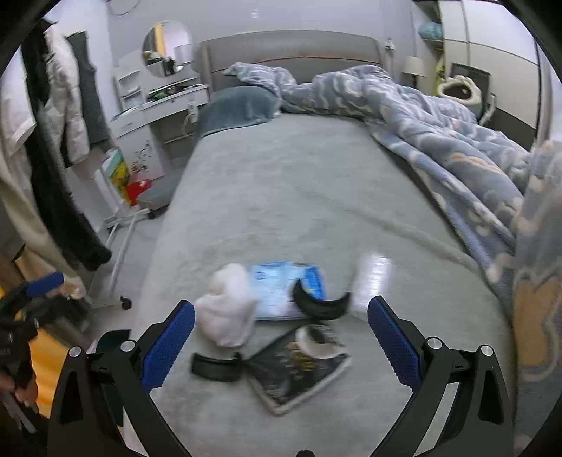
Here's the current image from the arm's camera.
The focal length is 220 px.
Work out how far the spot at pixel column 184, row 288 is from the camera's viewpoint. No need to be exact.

24 cm or so.

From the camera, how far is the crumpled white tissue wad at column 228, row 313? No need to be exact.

Roughly 15 cm from the viewpoint.

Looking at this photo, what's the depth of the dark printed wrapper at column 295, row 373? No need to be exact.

14 cm.

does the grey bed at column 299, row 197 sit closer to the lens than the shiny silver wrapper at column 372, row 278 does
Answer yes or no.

no

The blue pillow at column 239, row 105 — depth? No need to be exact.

Maybe 83 cm.

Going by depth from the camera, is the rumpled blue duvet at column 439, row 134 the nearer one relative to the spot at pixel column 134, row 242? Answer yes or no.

yes

